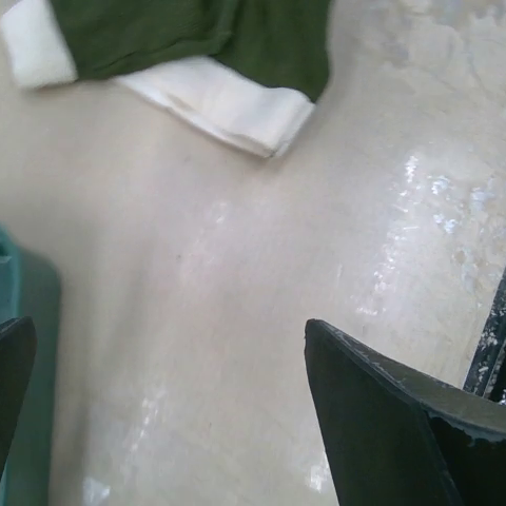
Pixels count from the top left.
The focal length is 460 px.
For the fingers to line up with the underwear located at [191, 41], the hand should shift 0.008 m to the right.
